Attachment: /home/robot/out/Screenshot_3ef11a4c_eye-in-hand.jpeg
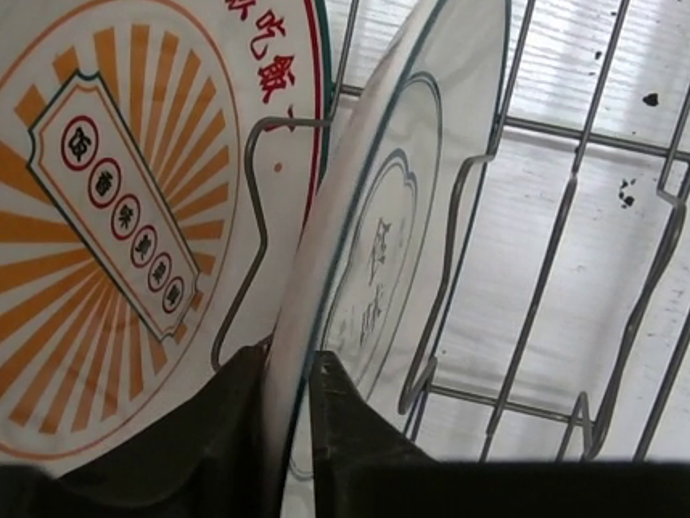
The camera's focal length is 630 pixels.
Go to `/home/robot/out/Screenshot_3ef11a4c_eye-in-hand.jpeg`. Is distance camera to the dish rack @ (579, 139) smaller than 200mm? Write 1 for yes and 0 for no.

0

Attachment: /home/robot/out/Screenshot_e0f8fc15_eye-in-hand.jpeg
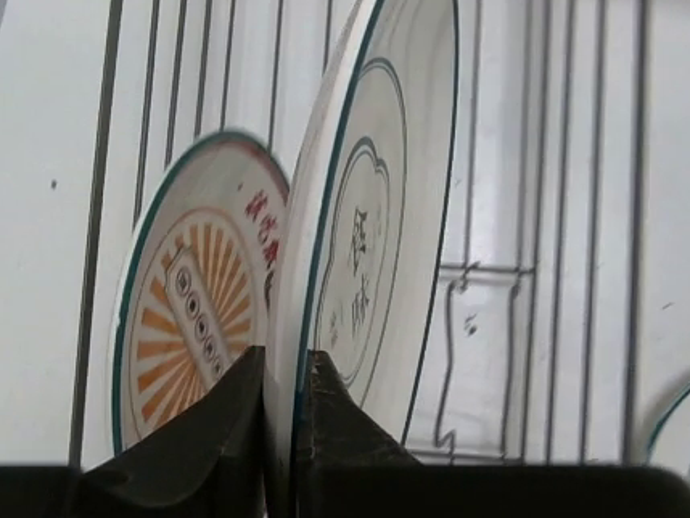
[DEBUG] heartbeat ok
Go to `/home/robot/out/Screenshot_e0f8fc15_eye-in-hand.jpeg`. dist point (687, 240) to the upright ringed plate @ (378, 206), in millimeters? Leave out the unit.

284

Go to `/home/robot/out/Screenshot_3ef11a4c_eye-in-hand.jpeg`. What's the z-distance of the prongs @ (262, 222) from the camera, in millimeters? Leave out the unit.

218

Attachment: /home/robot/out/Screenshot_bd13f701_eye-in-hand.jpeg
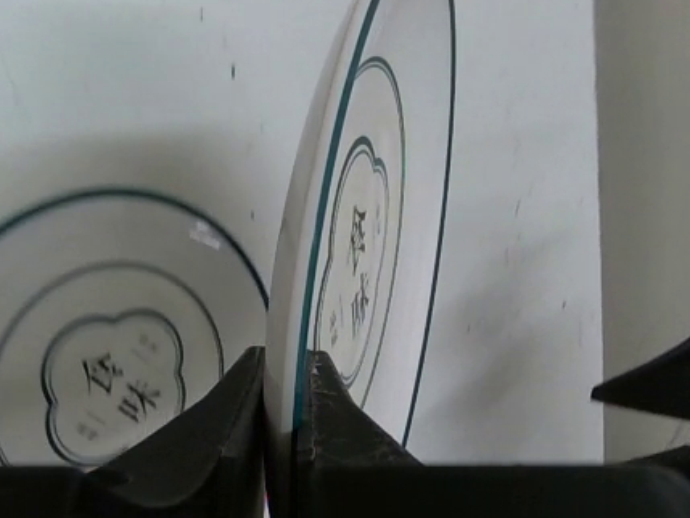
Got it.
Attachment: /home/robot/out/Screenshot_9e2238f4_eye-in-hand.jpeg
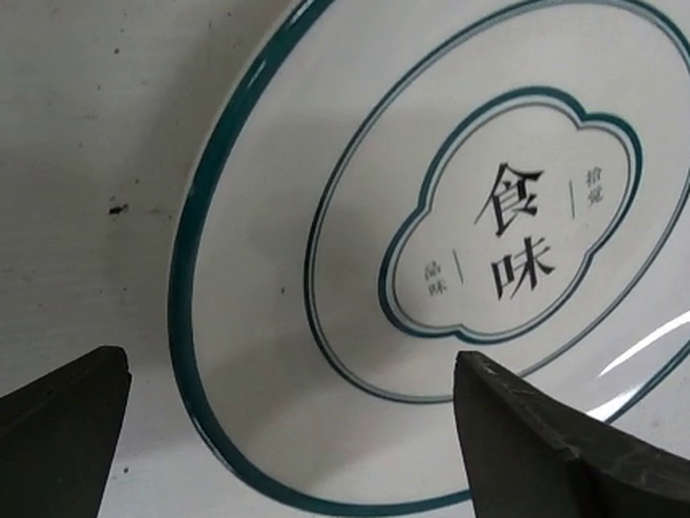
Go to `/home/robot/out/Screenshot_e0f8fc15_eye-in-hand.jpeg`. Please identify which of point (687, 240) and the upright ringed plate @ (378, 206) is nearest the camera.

upright ringed plate @ (378, 206)

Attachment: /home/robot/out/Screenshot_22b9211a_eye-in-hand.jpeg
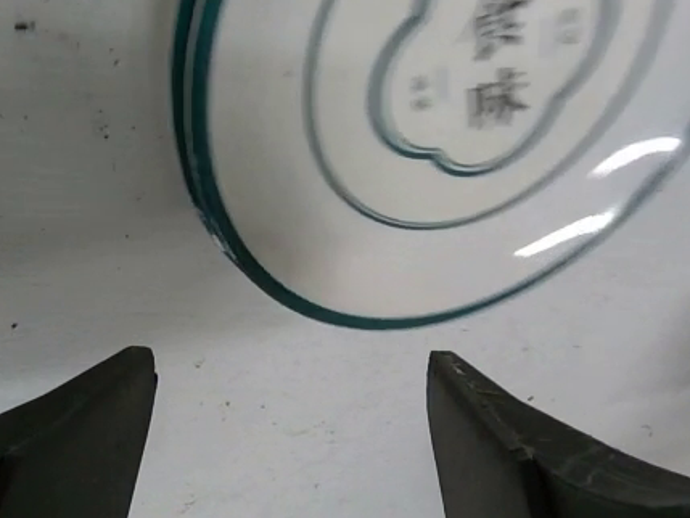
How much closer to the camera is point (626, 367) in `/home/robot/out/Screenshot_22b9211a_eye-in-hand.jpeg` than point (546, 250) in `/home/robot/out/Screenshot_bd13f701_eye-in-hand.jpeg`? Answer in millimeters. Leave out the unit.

193

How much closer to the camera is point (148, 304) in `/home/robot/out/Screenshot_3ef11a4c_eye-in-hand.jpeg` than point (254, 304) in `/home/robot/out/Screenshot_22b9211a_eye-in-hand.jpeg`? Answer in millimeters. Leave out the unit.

44

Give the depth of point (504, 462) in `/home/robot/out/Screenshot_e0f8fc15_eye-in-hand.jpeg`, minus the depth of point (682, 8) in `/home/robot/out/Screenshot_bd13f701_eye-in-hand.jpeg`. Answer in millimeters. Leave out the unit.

-272

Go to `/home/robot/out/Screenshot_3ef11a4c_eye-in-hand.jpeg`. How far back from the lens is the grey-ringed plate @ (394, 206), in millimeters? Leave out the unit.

204

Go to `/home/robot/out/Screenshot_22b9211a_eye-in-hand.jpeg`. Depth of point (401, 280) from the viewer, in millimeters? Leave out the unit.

256

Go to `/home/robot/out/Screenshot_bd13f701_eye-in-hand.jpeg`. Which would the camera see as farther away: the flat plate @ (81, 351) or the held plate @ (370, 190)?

flat plate

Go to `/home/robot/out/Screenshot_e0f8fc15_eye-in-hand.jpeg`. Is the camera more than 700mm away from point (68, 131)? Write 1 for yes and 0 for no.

0

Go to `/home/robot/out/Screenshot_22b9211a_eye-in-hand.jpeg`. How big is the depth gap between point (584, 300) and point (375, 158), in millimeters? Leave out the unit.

115

